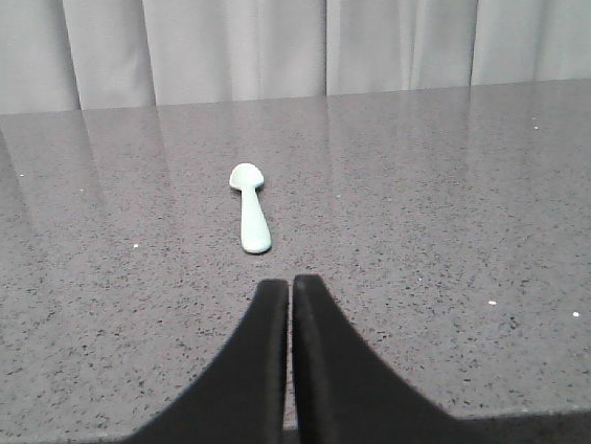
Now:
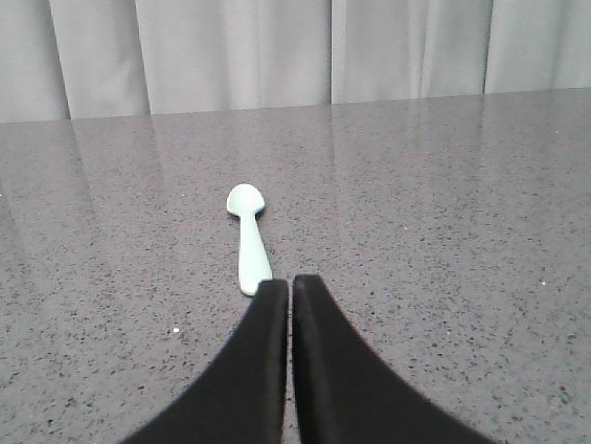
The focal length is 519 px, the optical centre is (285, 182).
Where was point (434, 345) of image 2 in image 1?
[407, 287]
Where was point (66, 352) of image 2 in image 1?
[94, 296]
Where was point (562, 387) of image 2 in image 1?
[511, 317]
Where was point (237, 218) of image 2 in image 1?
[239, 192]
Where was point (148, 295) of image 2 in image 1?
[162, 254]
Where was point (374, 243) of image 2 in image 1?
[361, 211]
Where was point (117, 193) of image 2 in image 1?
[130, 173]
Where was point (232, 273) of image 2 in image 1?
[235, 236]
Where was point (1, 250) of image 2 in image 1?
[29, 220]
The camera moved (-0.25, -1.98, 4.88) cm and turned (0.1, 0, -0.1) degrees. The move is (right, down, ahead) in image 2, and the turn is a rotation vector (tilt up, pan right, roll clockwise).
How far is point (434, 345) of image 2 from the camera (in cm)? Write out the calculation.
Same point in image 1: (407, 287)
Lens distortion: small
Corrected for the turn = (407, 287) rotated by (-0.1, 0, 0.1) degrees = (407, 288)
Parallax in y = 288 - 345 = -57 px
Pixels from centre = 288 - 182 = 106 px
Depth = (focal length × move down - pixels from centre × move ahead) / parallax = (519 × (-1.98) - 106 × 4.88) / (-57) = (-1027.62 - 517.28) / (-57) = -1544.9 / (-57) = 27.1 cm
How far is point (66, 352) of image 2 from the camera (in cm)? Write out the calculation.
Same point in image 1: (94, 296)
Lens distortion: small
Corrected for the turn = (94, 296) rotated by (-0.1, 0, 0.1) degrees = (94, 297)
Parallax in y = 297 - 352 = -55 px
Pixels from centre = 297 - 182 = 115 px
Depth = (focal length × move down - pixels from centre × move ahead) / parallax = (519 × (-1.98) - 115 × 4.88) / (-55) = (-1027.62 - 561.2) / (-55) = -1588.82 / (-55) = 28.9 cm
